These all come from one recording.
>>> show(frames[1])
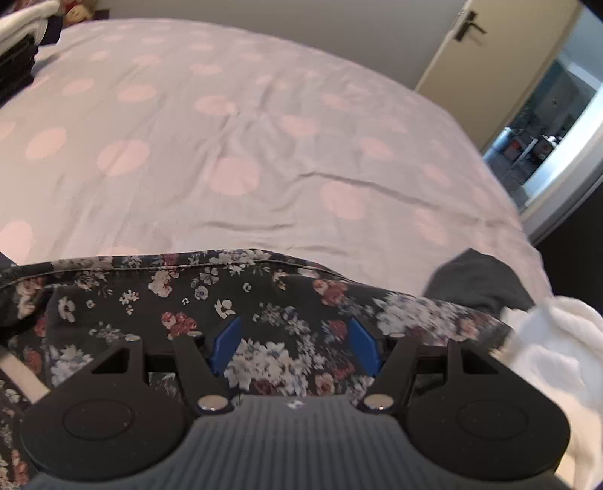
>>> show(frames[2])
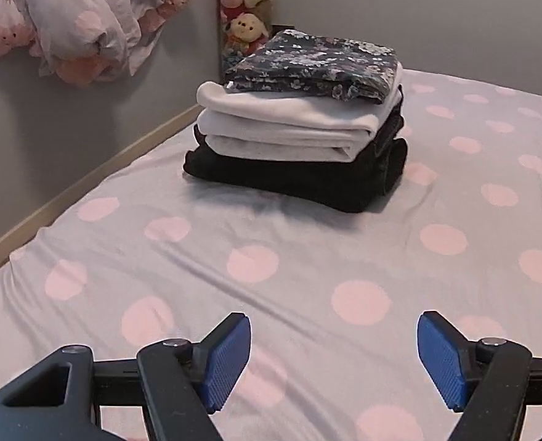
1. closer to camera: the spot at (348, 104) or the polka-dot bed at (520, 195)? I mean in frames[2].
The spot at (348, 104).
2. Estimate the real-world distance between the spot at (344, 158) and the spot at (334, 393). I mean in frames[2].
32.1 centimeters.
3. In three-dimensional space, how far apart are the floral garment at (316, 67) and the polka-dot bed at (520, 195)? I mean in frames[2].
43.0 centimeters.
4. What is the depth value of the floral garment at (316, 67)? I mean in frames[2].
62.1 centimeters.
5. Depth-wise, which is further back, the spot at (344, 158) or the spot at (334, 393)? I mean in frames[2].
The spot at (344, 158).
